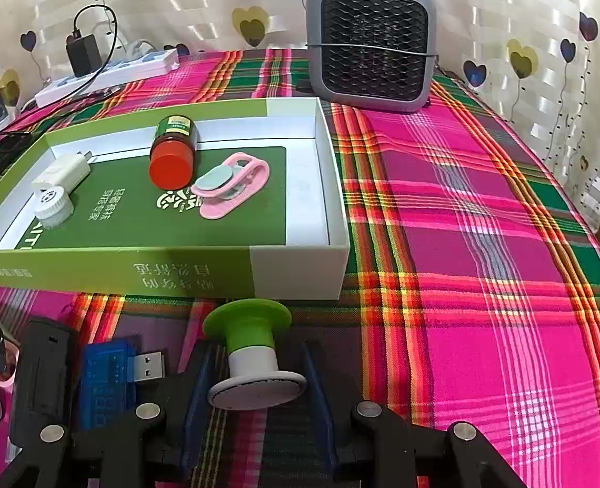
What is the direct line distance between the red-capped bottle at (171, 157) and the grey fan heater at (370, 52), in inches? 7.6 in.
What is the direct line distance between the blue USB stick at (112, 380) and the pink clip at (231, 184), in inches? 4.5 in.
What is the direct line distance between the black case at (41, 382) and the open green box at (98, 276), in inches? 2.3 in.
